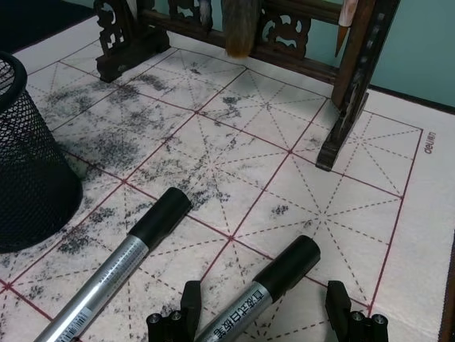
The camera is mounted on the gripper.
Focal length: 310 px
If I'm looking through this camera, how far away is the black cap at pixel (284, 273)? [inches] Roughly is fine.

7 in

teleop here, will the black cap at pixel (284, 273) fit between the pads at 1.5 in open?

yes

